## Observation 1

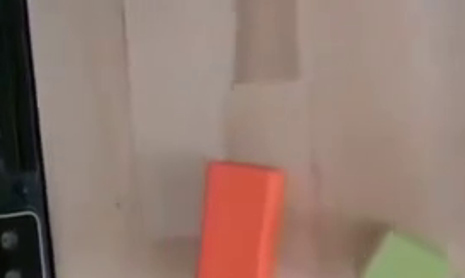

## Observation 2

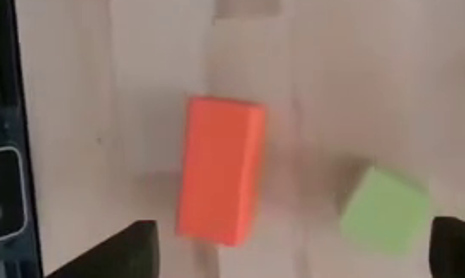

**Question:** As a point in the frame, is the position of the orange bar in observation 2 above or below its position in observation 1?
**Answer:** Above

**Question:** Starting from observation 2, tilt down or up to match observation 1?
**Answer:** Up

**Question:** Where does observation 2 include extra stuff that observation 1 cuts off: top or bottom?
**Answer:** Bottom

